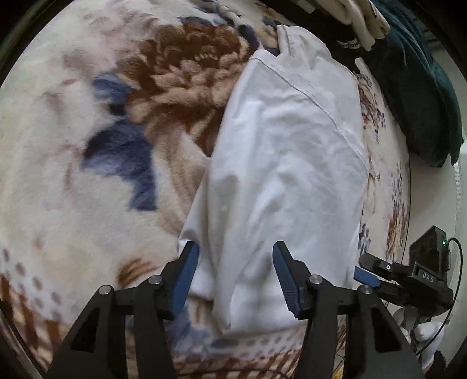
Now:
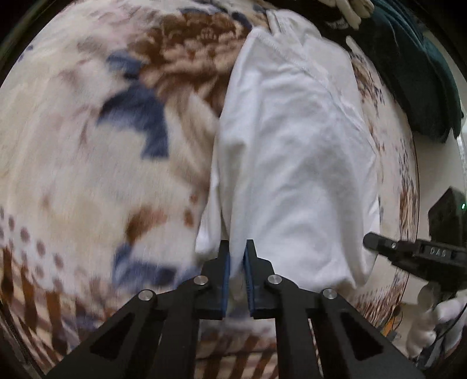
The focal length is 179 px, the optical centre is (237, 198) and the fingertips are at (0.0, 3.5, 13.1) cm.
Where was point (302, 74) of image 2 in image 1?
[307, 101]
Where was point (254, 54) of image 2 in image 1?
[255, 79]
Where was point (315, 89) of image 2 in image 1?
[318, 120]
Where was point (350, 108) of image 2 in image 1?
[352, 135]
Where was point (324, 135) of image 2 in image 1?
[320, 172]
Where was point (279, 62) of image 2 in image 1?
[283, 89]
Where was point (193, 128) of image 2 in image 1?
[182, 176]
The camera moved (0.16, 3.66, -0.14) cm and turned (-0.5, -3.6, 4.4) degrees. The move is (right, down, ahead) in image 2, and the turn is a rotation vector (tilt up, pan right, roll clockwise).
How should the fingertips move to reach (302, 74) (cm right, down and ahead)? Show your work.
Same point in image 1: (307, 101)
Lens distortion: too large to triangulate
Depth ~ 15.3 cm
Right of the camera ~ 7.2 cm
Down from the camera ~ -13.8 cm
Offset = (right, down, depth) - fingertips = (7.2, -13.8, 15.3) - (0.0, 3.5, 13.1) = (7.2, -17.3, 2.2) cm
Would the fingertips close on that exact spot? no
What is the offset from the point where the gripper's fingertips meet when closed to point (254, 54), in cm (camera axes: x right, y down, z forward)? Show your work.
Same point in image 1: (255, 79)
Lens distortion: too large to triangulate
Depth ~ 13.3 cm
Right of the camera ~ 1.7 cm
Down from the camera ~ -14.3 cm
Offset = (right, down, depth) - fingertips = (1.7, -14.3, 13.3) - (0.0, 3.5, 13.1) = (1.7, -17.8, 0.2) cm
Would the fingertips close on that exact spot? no
